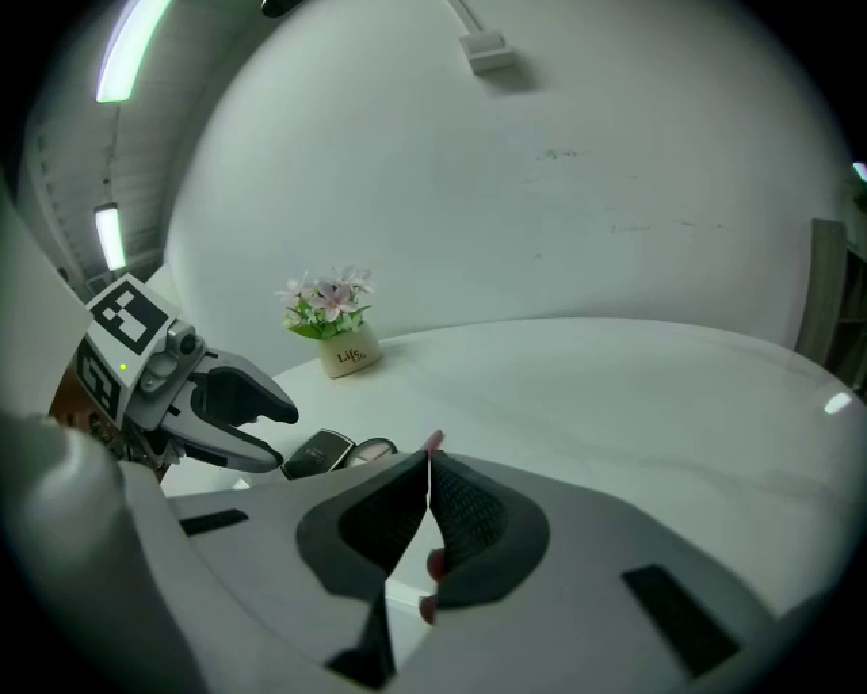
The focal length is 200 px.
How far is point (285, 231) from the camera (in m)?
0.500
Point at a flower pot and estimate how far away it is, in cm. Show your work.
Location: (347, 353)
Edge pixels: (322, 362), (376, 340)
Span in the image = √((376 - 322)² + (362 - 340)²) = 58 px
Actual span ≈ 11.1 cm
Depth = focal length × actual span / span in the image = 200 × 11.1 / 58 = 38.3 cm
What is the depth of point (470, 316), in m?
0.455
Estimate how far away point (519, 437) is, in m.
0.165
